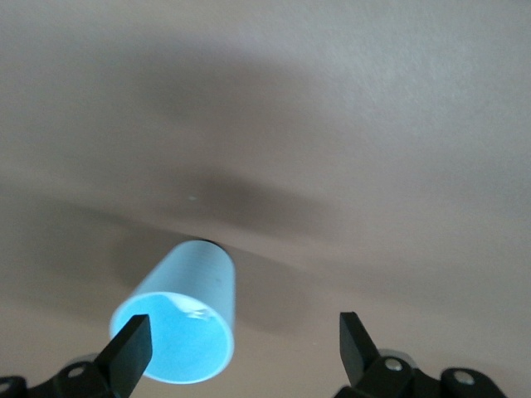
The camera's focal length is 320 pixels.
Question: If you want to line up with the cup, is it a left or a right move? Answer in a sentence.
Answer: To bring the tool in line with the cup, nudge it left.

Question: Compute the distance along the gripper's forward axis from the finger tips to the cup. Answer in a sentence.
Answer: The gripper's remaining advance to be level with the cup is 2.5 cm.

